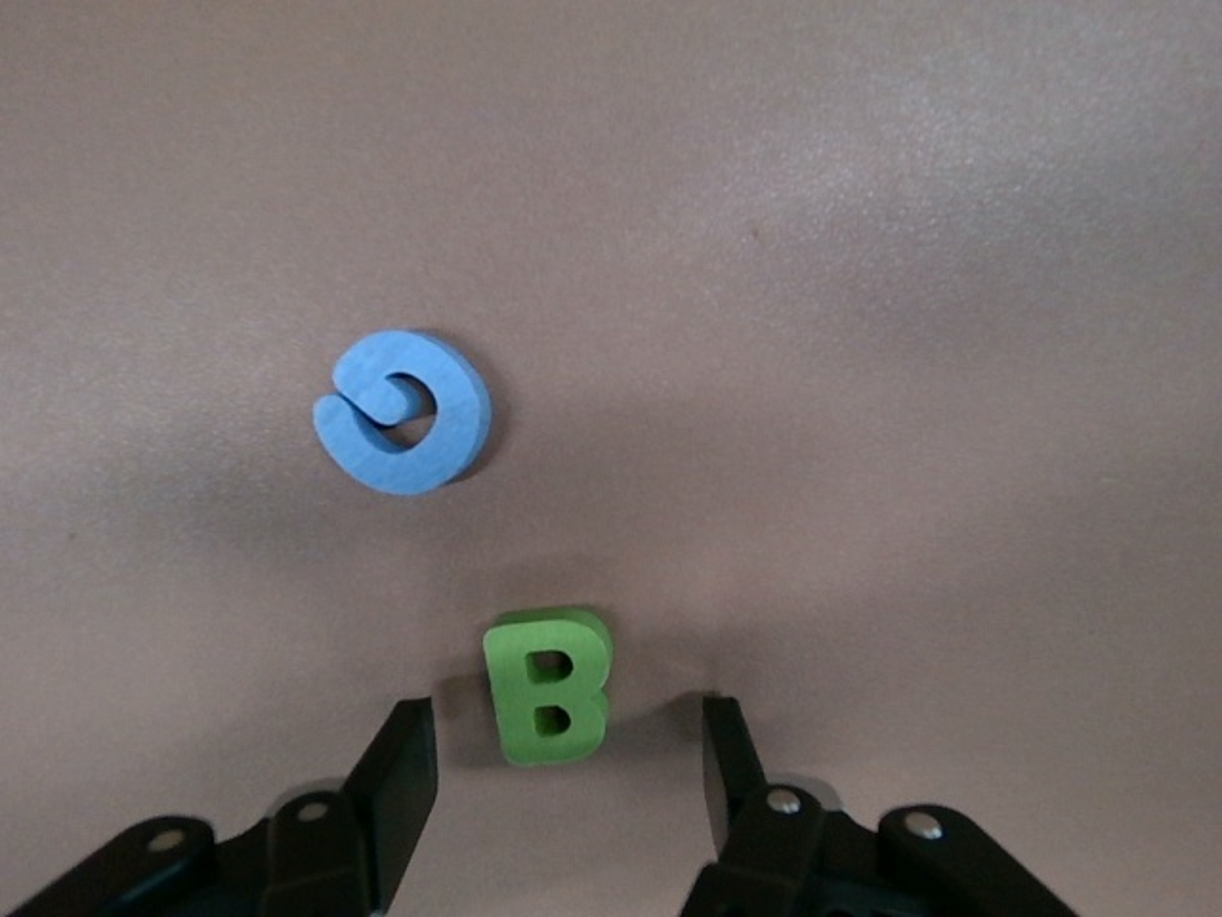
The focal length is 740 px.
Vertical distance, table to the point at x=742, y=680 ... 0.0 centimeters.
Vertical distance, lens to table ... 14.7 centimeters.
